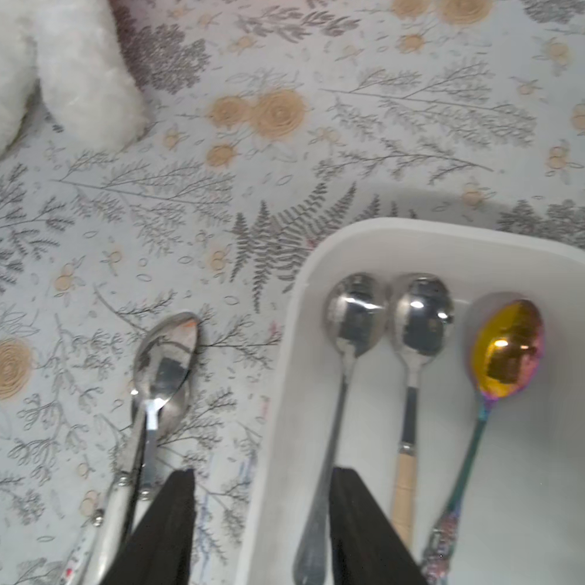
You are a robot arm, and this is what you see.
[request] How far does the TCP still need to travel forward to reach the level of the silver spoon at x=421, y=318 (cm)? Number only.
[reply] 12.5
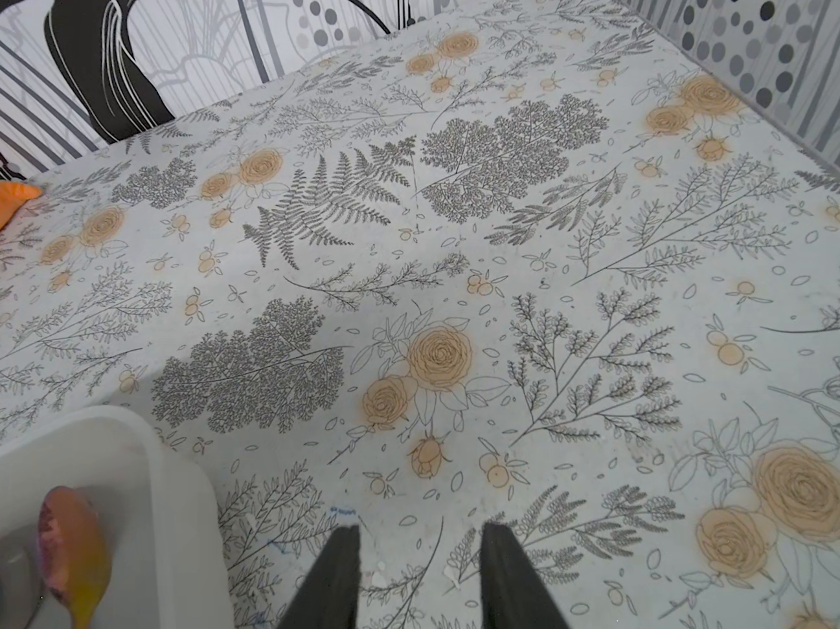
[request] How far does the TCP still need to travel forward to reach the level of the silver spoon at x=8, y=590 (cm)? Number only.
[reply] 7.1
